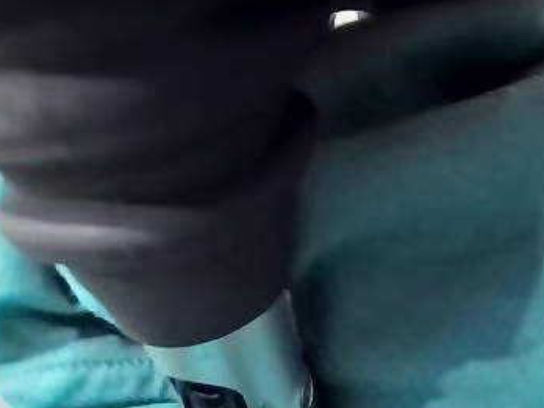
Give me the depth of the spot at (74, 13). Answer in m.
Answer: Around 0.043 meters.
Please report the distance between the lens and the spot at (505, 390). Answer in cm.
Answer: The camera is 7.4 centimeters from the spot at (505, 390).
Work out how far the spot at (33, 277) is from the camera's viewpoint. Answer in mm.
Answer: The depth is 91 millimeters.
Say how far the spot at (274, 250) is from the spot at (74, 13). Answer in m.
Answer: Close to 0.037 meters.
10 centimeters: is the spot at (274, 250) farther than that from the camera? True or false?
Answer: false
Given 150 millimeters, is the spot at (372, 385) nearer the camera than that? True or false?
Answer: true
